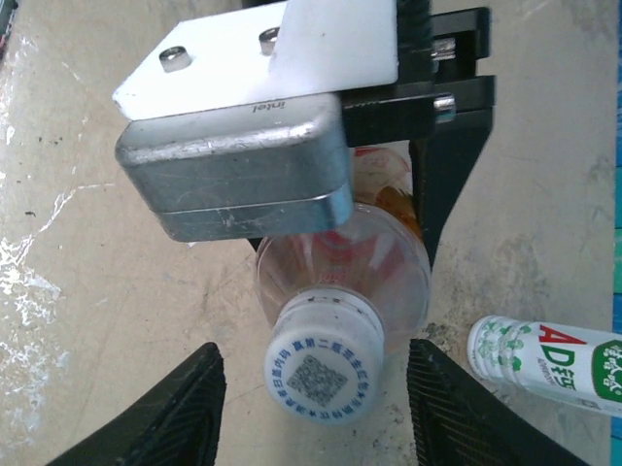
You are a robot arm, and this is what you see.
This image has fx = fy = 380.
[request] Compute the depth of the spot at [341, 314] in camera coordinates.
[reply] About 3.7 in.
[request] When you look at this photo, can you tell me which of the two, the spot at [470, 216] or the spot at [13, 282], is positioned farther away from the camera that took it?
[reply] The spot at [470, 216] is the farther one.
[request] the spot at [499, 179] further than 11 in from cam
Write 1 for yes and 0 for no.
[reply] 1
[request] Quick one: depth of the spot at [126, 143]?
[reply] Roughly 2.6 in from the viewpoint.
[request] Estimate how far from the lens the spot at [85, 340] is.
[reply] It's 10.0 in away.
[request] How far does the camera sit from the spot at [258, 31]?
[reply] The depth is 3.0 in.
